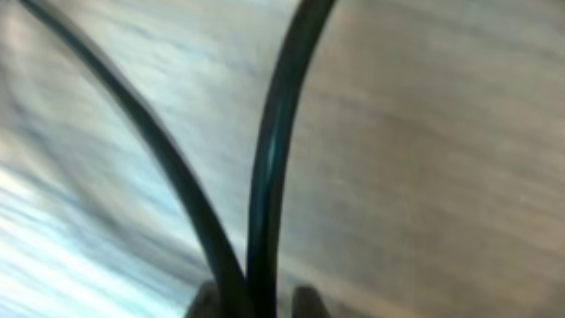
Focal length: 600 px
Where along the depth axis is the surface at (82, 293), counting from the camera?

17.9 cm

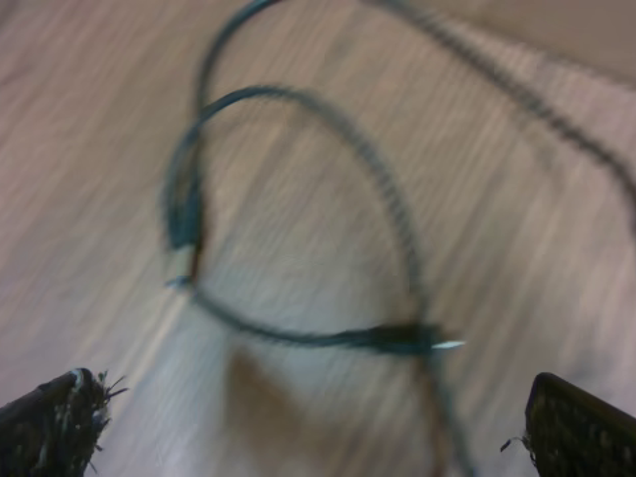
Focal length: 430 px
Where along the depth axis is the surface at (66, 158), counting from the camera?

20.2 cm

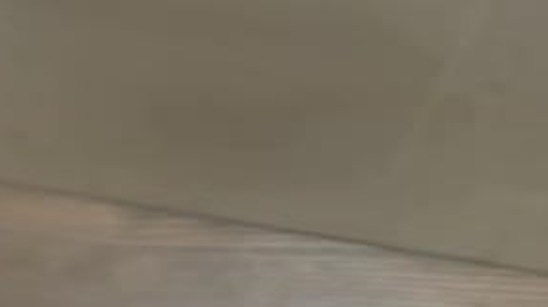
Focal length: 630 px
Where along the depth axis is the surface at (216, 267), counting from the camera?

58.5 cm

